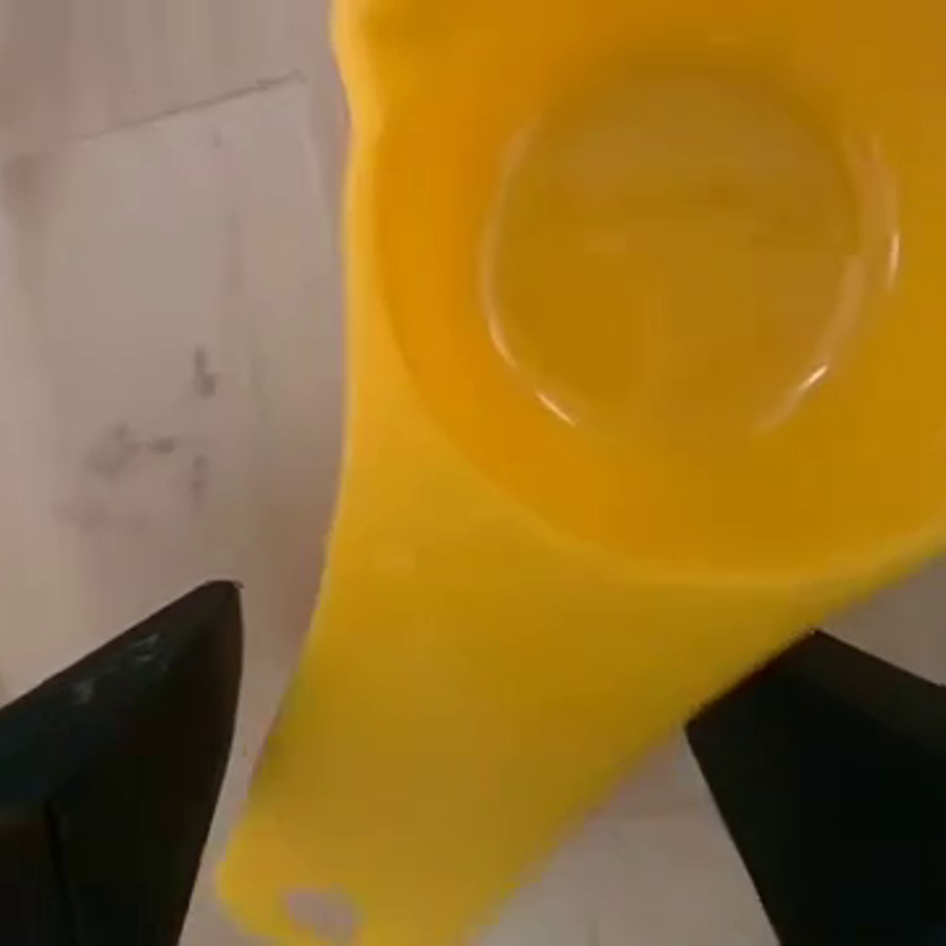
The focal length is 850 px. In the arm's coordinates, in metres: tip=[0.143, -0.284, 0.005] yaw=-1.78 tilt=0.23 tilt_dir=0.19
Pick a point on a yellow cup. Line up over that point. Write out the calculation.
Yellow cup: at (773, 237)
Where the gripper would land: (459, 607)
Offset right in the picture ≈ 0.035 m
Offset up in the picture ≈ 0.048 m
Picture right, in the arm's axes = (cos(yaw), sin(yaw)) = (cos(-1.78), sin(-1.78)) = (-0.208, -0.978)
Picture up, in the arm's axes = (-sin(yaw), cos(yaw)) = (0.978, -0.208)
Move = offset right * picture right + offset up * picture up = 0.035 * (-0.208, -0.978) + 0.048 * (0.978, -0.208) = (0.040, -0.044) m
Target = tip + move = (0.143, -0.284) + (0.040, -0.044) = (0.183, -0.328) m
Length of the move = sqrt(0.040^2 + (-0.044)^2) = 0.059 m
Lined up before moving (within 0.02 m)? 0.059 >= 0.02, so no
